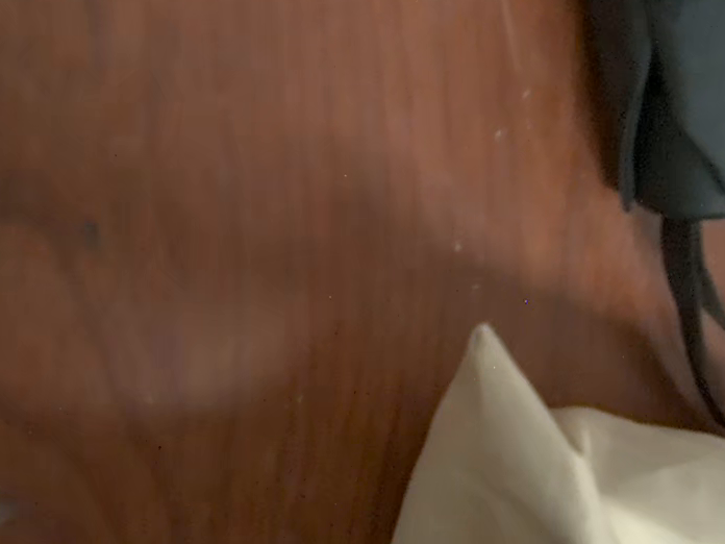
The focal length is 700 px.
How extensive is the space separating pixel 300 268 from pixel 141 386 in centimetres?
2.7

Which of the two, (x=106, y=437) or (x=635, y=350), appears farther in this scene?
(x=635, y=350)

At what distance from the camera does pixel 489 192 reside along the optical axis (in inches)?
4.82

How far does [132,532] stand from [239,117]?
5.9 centimetres

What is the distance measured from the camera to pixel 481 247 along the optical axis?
0.124 m

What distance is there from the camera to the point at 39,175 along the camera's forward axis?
9.5 centimetres

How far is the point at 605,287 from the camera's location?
5.43 inches

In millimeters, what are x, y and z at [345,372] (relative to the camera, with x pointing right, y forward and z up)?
(-2, 118, -16)

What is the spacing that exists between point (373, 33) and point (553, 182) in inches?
1.69

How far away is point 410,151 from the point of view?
11.5 cm

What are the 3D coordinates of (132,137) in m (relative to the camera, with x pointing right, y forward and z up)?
(-0.029, 0.099, 0.017)

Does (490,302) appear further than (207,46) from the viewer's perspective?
Yes

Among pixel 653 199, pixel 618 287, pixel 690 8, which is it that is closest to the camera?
pixel 690 8

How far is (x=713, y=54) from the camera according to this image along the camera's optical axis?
10.0 centimetres

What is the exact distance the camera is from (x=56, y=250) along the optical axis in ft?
0.321

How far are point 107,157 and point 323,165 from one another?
0.029 meters

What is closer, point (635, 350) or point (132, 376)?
point (132, 376)

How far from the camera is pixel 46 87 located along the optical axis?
0.308 feet

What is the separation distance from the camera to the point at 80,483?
10.4 cm

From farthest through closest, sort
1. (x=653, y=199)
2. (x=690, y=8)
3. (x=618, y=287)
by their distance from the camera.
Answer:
(x=618, y=287) → (x=653, y=199) → (x=690, y=8)

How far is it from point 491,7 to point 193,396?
0.075 m

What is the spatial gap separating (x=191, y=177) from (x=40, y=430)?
0.122ft

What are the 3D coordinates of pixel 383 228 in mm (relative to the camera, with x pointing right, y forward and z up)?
(4, 116, 7)
